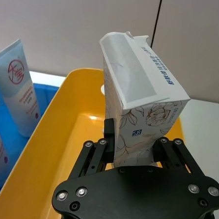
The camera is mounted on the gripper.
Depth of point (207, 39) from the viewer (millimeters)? Approximately 373 mm.
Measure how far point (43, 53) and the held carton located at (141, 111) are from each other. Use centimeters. Roughly 46 cm.
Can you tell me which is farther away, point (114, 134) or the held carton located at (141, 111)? The farther one is point (114, 134).
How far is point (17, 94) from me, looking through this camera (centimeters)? 31 cm.
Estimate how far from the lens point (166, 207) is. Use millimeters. I'd estimate 96 mm.
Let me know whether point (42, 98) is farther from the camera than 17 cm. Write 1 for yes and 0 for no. 1
